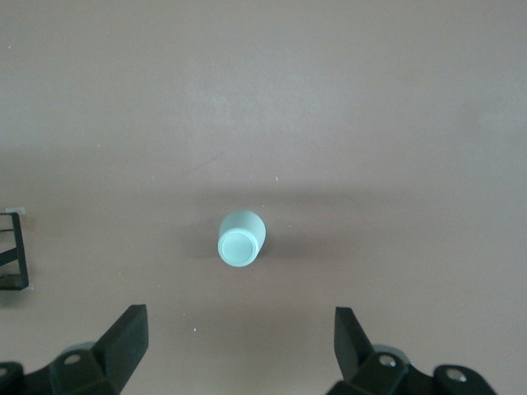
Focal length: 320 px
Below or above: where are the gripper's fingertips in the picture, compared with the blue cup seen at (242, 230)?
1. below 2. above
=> 1. below
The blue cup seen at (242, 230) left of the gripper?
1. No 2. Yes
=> 2. Yes
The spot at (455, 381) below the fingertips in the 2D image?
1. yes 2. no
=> 1. yes
